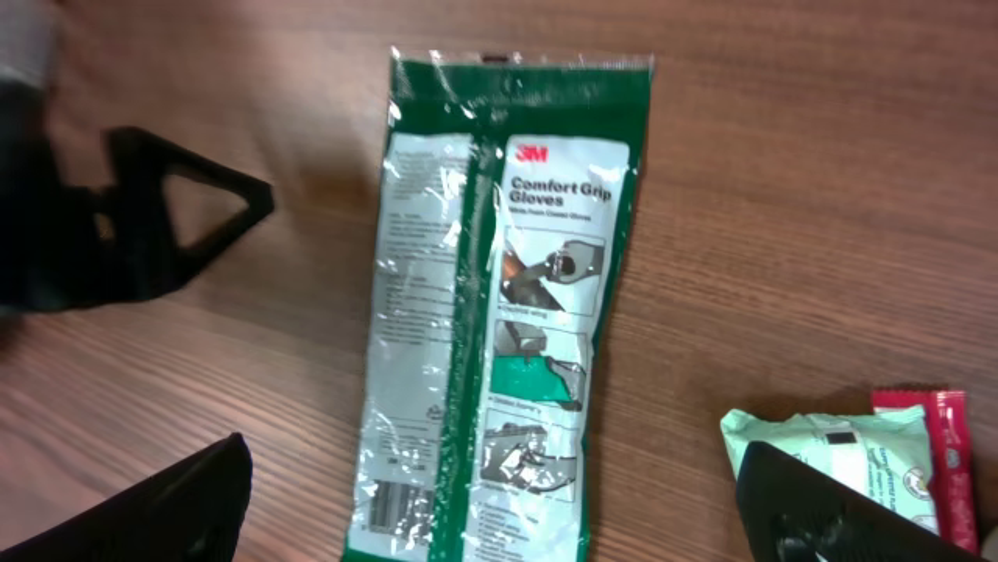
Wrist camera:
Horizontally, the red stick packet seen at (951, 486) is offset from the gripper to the right.
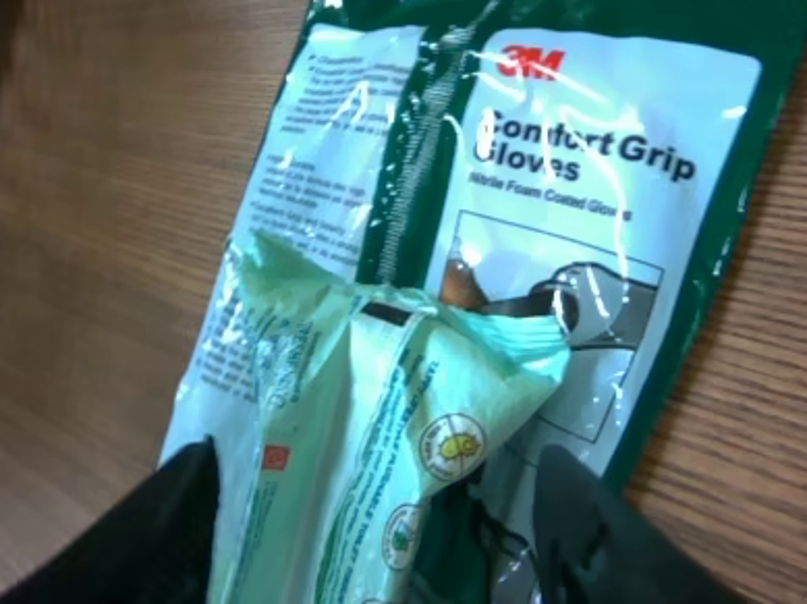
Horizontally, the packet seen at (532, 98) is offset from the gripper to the right.
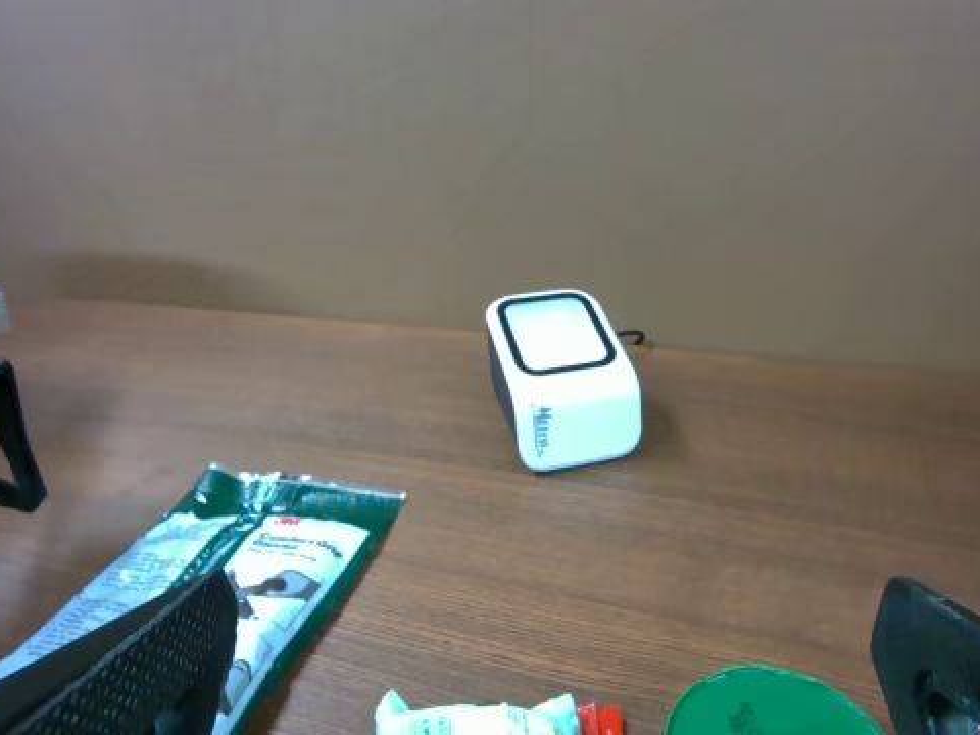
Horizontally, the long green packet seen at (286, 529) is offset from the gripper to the left.
